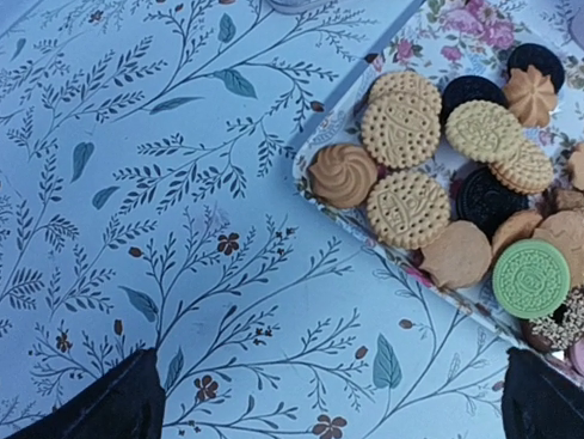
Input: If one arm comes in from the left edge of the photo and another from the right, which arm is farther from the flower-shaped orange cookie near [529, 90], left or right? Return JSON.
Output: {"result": "left"}
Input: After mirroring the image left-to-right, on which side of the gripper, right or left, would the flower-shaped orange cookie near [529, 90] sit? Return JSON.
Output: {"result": "left"}
